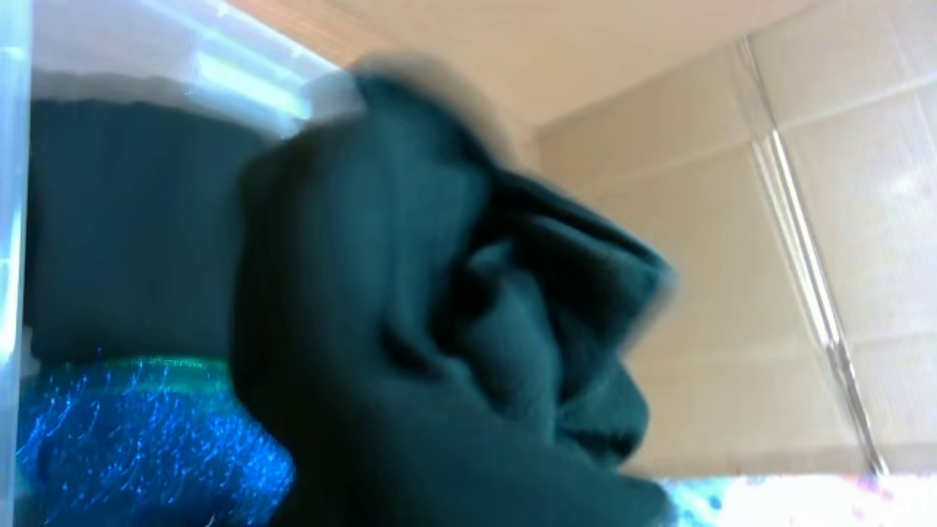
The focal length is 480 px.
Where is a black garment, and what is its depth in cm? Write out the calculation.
Position in the image: (135, 224)
Opposite edges: (139, 355), (148, 103)
Apparent size = sqrt((148 - 139)^2 + (355 - 103)^2) = 252 px
Actual size: about 13.0 cm
Distance from the camera = focal length * actual size / apparent size = 480 * 13.0 / 252 = 24.8 cm
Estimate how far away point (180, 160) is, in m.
0.25
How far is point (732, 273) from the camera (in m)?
0.86
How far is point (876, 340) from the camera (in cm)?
74.7
